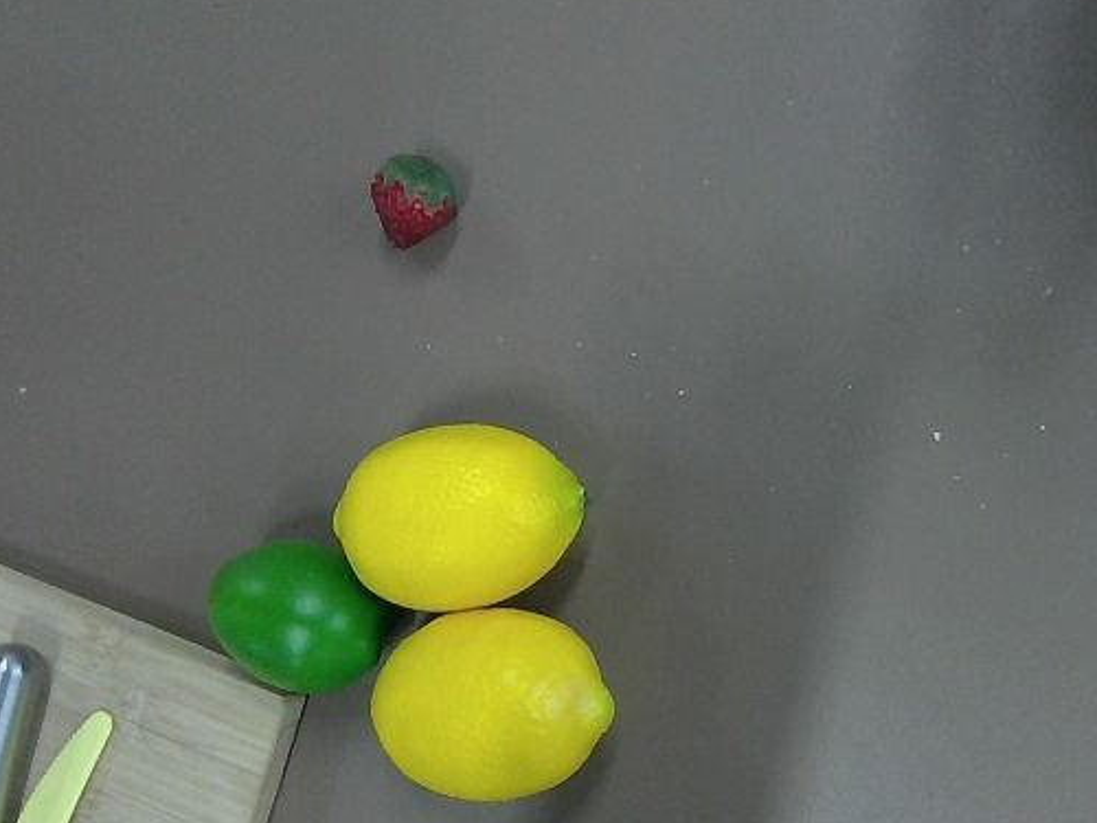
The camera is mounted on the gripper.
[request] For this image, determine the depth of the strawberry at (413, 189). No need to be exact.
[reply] Roughly 15 in from the viewpoint.
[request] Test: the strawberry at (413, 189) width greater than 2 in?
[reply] no
